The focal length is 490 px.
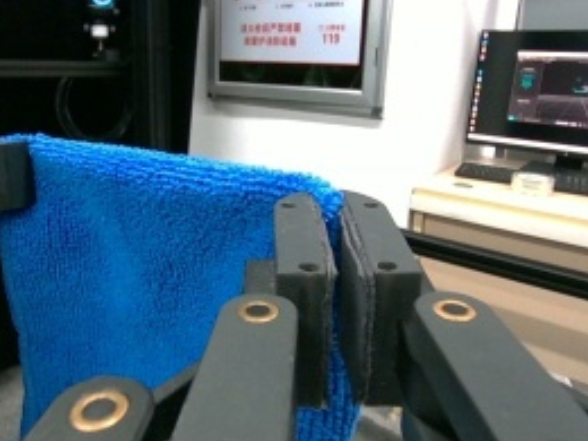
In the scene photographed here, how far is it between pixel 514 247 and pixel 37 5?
1340 mm

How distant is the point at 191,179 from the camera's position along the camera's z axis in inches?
6.05

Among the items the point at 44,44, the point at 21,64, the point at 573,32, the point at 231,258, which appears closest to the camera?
the point at 231,258

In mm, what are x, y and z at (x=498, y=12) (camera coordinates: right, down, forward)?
(691, -704, 1643)

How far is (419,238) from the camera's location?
3.310 feet

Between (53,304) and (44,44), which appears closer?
(53,304)

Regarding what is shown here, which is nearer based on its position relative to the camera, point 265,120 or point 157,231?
point 157,231

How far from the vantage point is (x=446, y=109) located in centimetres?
142.8

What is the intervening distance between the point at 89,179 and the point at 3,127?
1.290 meters

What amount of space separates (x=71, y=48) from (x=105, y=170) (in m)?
1.341

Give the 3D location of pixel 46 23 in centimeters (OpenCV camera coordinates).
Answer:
(-64.5, -51.2, 123.7)

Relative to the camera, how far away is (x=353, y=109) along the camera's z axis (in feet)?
4.403

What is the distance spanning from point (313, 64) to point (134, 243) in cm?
129.6

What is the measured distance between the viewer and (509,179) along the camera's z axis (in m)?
1.384

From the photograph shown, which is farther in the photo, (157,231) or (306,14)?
(306,14)

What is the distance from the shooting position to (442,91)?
54.23 inches

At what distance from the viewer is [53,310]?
0.199 meters

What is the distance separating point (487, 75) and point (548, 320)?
76.2 cm

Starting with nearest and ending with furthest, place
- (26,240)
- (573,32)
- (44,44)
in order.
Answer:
(26,240) < (44,44) < (573,32)

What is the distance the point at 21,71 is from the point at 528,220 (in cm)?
125.3

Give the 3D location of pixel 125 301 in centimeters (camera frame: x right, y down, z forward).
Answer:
(-6.3, 3.0, 18.2)

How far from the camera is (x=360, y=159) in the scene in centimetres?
138.6

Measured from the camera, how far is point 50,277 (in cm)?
19.3
